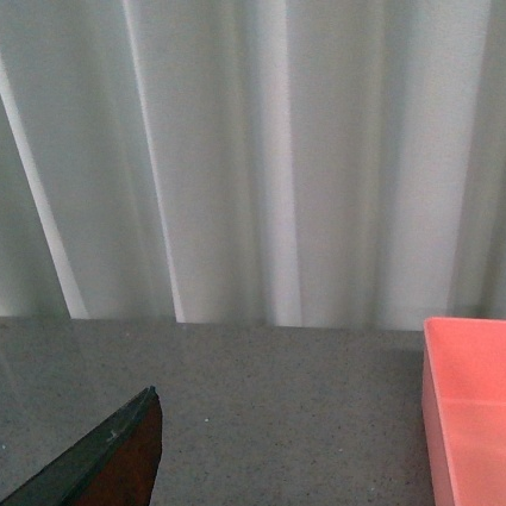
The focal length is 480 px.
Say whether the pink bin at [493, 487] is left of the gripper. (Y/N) N.
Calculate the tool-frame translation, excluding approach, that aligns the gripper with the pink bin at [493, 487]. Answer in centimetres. Go 15.5 cm right and 29.1 cm down.
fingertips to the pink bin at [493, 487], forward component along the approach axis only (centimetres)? Close to 20.1 cm.
